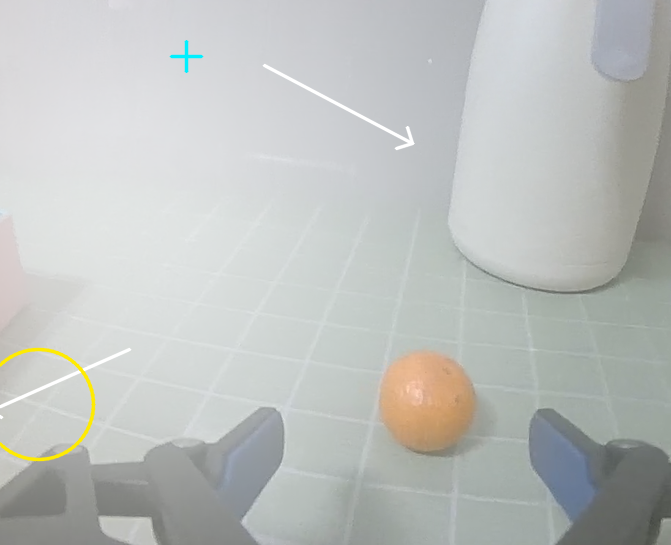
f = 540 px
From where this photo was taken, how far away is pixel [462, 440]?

21.0cm

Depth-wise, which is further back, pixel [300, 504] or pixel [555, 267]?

pixel [555, 267]

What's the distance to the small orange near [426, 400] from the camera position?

18.9cm

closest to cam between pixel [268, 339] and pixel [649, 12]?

pixel [649, 12]

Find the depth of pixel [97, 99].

47.2cm

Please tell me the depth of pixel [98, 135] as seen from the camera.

48.8cm

